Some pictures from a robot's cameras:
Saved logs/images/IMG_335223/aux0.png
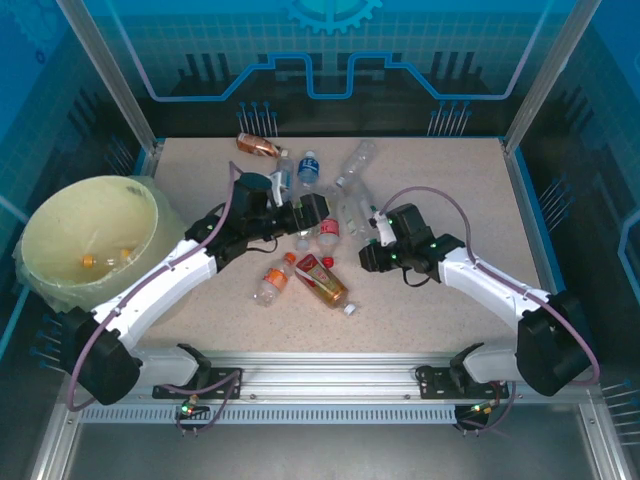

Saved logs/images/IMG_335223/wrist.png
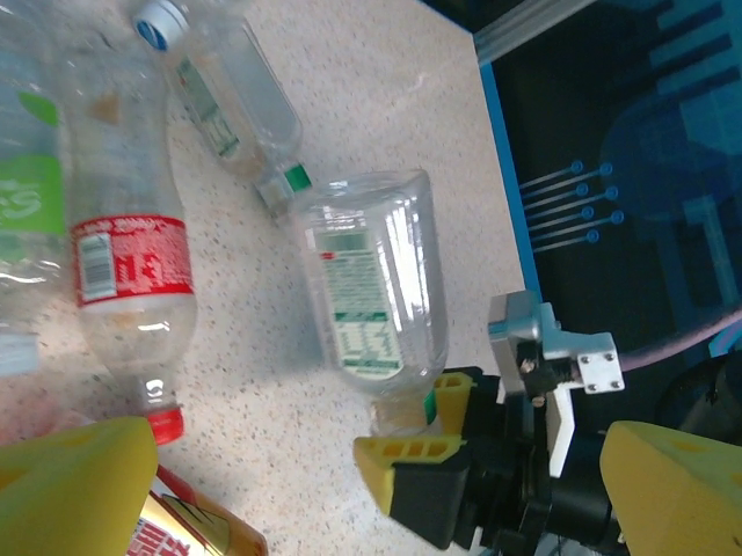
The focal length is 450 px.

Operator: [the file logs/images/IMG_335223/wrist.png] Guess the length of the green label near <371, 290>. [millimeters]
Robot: 72
